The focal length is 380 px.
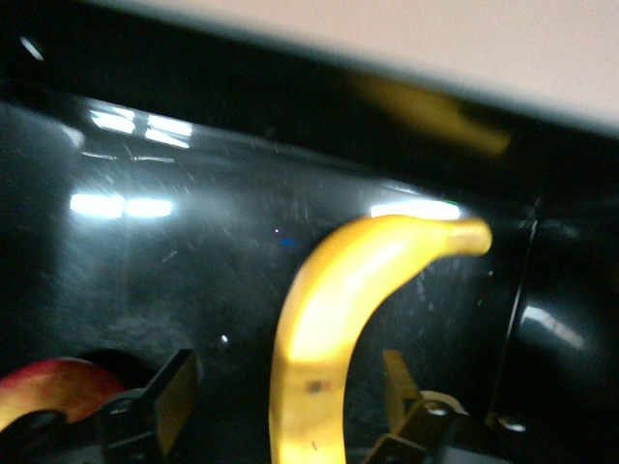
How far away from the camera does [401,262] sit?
0.166m

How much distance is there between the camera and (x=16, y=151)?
0.194m

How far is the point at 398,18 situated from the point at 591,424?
214 mm

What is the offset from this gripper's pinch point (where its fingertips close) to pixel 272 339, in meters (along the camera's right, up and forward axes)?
(-0.011, 0.007, 0.037)

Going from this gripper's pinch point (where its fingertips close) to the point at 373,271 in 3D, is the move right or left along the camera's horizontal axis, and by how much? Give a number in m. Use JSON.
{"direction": "right", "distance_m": 0.037}

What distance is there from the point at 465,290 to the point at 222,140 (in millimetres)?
154

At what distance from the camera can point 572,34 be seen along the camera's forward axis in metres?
0.204

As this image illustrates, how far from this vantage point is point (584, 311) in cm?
17.0

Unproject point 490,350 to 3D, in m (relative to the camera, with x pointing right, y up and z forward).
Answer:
(0.098, -0.063, 0.206)

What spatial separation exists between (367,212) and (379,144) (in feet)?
0.142

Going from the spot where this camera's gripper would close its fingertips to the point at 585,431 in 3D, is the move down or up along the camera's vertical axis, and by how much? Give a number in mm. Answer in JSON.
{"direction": "down", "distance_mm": 22}

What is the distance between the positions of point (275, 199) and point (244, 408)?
11.4cm

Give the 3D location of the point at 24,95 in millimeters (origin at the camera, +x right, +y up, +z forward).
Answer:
(-150, 73, 194)

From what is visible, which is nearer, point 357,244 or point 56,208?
point 357,244

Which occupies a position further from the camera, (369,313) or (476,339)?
(476,339)

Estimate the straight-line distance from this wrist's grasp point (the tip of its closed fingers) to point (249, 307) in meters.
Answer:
0.049

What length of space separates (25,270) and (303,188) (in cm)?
15.3

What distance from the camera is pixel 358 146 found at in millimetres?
177

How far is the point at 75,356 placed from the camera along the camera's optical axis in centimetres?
19.8

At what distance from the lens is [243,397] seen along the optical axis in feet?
0.660

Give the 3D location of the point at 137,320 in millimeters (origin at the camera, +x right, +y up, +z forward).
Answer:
(-93, -45, 198)

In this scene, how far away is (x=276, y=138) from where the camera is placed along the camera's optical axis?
0.637 feet

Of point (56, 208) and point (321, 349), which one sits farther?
point (56, 208)

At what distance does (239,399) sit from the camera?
20.1 centimetres

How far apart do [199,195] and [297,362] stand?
0.100 meters
